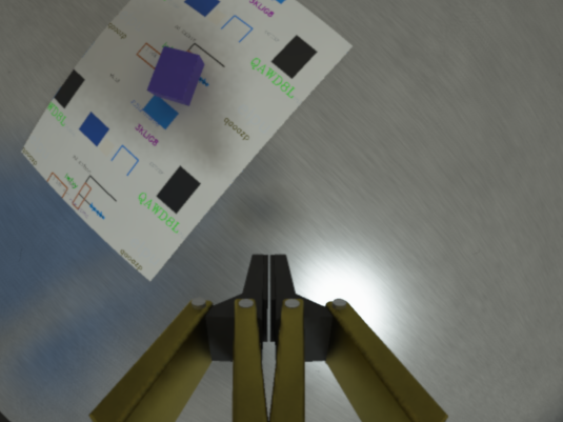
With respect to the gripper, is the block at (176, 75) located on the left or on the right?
I'm going with left.

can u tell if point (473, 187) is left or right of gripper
Right, I think.

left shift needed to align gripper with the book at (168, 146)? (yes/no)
yes

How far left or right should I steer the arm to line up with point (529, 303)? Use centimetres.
My estimate is 28.2 centimetres right.

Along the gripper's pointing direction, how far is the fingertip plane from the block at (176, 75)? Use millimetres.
The block at (176, 75): 79 millimetres.

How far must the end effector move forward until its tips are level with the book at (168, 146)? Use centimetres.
9.2 centimetres.

